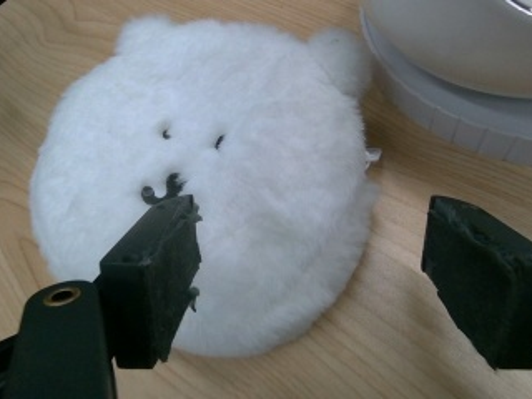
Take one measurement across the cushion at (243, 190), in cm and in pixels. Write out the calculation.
Physical size ≈ 14.1 cm
Edges: (32, 176), (375, 199)
Size in the image = √((375 - 32)² + (199 - 176)²) = 344 px
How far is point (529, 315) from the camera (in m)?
0.07
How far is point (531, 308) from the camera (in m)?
0.07
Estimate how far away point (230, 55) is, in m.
0.14
